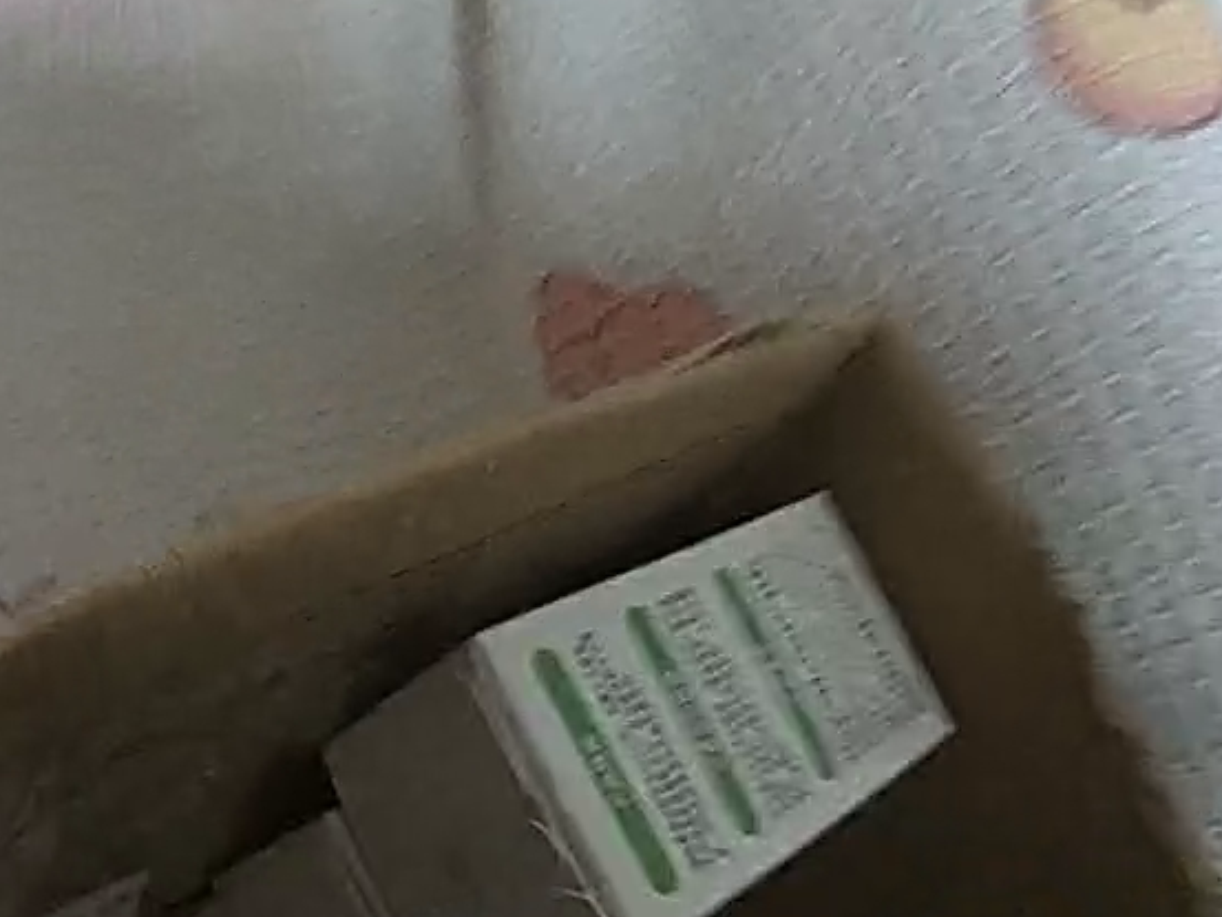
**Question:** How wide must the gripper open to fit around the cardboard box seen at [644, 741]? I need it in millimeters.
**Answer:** Around 48 mm across.

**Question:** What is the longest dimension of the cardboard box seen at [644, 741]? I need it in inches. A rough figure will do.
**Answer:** Probably 4 in.

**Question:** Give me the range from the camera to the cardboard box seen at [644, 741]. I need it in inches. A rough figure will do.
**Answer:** Close to 7 in.

